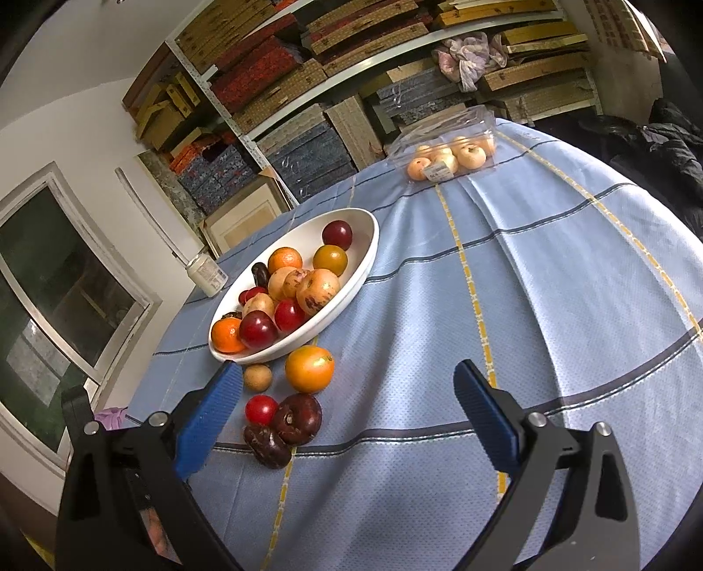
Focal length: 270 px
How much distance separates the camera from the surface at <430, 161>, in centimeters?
About 37.2cm
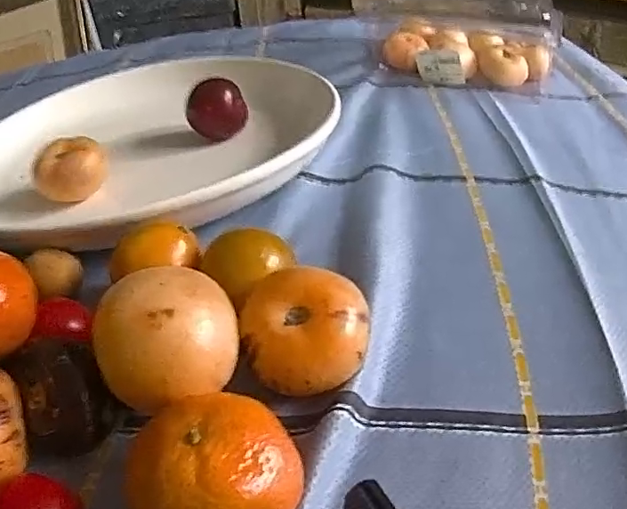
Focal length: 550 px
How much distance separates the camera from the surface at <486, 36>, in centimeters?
About 45.1cm
